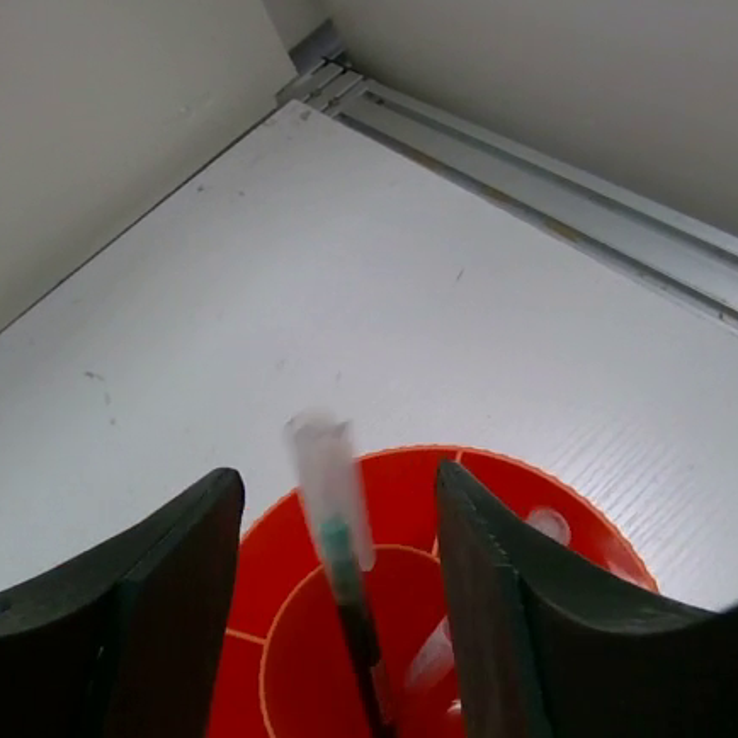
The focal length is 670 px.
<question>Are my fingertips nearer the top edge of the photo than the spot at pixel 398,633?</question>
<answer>Yes</answer>
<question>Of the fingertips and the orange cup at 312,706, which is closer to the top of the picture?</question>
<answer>The fingertips</answer>
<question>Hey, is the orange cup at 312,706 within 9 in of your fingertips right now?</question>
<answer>Yes</answer>
